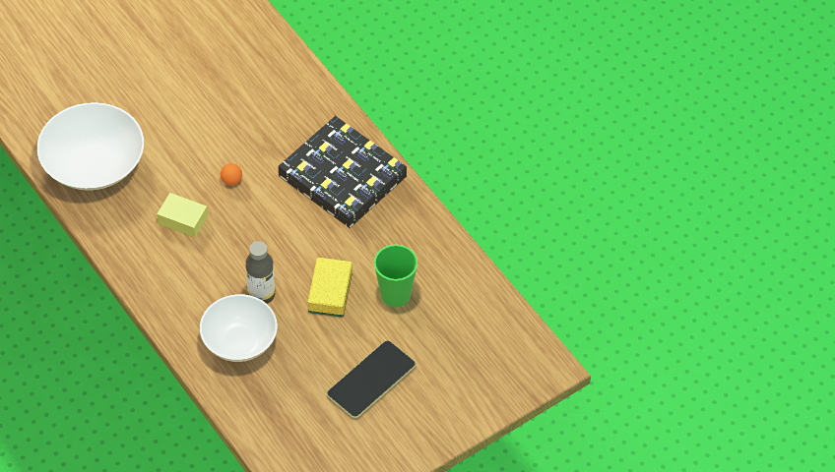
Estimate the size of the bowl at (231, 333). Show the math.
Real span ≈ 12.2 cm
Endpoints: (213, 352), (263, 302)
Apparent span = √((263 - 213)² + (352 - 302)²) = 71 px
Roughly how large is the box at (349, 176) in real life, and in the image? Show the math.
Real span ≈ 17.9 cm
Endpoints: (304, 143), (380, 199)
Apparent span = √((380 - 304)² + (199 - 143)²) = 94 px
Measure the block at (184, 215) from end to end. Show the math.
Real span ≈ 8.1 cm
Endpoints: (162, 207), (203, 222)
Apparent span = √((203 - 162)² + (222 - 207)²) = 44 px
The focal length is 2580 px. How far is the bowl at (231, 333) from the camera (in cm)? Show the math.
Distance = focal length · real span / apparent span = 2580 · 12.2 / 71 = 443.3 cm
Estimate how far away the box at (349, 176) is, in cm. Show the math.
Distance = focal length · real span / apparent span = 2580 · 17.9 / 94 = 491.3 cm
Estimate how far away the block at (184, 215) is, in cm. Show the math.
Distance = focal length · real span / apparent span = 2580 · 8.1 / 44 = 475.0 cm
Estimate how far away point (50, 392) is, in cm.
532.9
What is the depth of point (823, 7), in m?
5.935
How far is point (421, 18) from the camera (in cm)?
590.7
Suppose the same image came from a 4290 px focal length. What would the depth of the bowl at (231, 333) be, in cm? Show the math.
Distance = focal length · real span / apparent span = 4290 · 12.2 / 71 = 737.2 cm
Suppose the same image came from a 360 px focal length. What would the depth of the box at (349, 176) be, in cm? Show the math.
Distance = focal length · real span / apparent span = 360 · 17.9 / 94 = 68.6 cm
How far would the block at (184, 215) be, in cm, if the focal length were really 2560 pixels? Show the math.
Distance = focal length · real span / apparent span = 2560 · 8.1 / 44 = 471.3 cm
